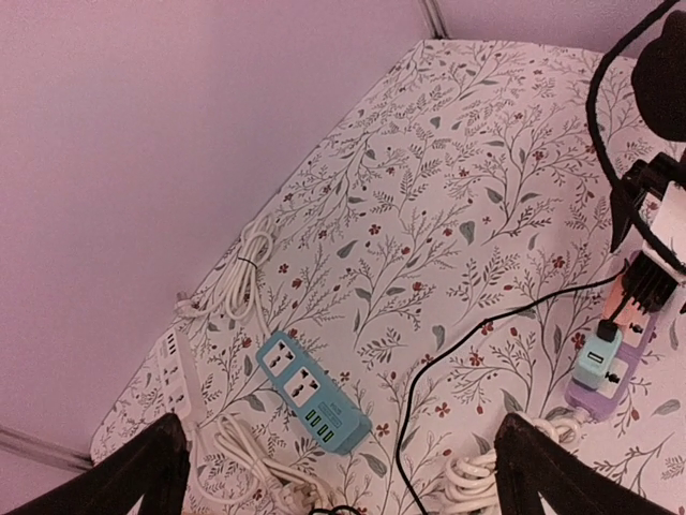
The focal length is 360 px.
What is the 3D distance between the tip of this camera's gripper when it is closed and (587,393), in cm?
25.8

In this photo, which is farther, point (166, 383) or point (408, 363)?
point (166, 383)

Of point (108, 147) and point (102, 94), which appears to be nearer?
point (102, 94)

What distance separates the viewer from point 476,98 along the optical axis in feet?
1.754

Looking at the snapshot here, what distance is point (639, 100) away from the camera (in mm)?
147

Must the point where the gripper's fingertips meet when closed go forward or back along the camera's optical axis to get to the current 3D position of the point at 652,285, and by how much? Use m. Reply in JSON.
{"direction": "forward", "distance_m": 0.072}

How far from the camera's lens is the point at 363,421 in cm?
32.8

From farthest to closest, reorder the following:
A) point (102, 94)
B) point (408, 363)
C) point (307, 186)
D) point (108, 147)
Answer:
point (307, 186), point (108, 147), point (102, 94), point (408, 363)

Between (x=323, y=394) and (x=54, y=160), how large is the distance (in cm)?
44.6

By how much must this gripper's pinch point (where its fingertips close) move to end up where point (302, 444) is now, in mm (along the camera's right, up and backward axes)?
(-40, -156, -267)

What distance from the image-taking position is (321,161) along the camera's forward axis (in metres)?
0.624

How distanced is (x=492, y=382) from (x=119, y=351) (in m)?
0.556

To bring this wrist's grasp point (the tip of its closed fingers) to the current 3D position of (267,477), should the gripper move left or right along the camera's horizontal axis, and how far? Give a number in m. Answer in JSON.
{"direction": "left", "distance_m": 0.074}

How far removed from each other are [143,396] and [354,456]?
389mm

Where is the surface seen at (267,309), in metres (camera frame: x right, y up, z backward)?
(-0.099, -0.078, -0.492)

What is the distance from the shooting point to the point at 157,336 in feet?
1.851

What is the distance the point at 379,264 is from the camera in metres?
0.448

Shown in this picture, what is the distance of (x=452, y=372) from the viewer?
1.096ft

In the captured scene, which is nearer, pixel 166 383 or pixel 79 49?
pixel 79 49

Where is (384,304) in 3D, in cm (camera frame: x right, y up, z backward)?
(5.1, -5.9, -41.4)

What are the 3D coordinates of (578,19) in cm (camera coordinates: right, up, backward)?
(45.2, 44.1, -49.4)

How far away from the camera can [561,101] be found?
1.476 feet

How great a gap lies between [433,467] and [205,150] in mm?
512

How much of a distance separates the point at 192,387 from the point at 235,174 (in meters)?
0.335

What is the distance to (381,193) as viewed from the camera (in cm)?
51.4

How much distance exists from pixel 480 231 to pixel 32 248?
588 mm

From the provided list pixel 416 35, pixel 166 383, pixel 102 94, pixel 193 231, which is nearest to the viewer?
pixel 102 94
